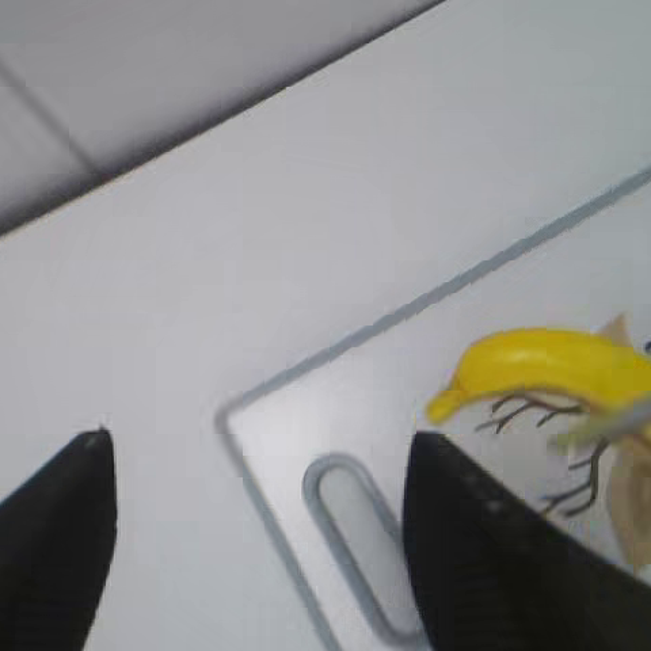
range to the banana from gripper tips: 10.9 inches.
